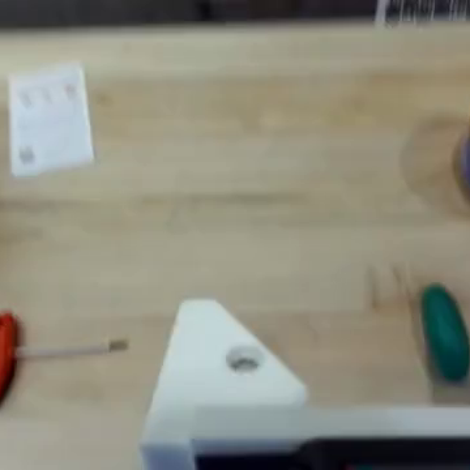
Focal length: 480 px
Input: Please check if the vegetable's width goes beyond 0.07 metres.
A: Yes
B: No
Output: B: No
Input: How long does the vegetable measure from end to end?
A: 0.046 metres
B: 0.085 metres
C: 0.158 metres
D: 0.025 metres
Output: B: 0.085 metres
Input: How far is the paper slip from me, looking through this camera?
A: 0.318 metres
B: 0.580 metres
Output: B: 0.580 metres
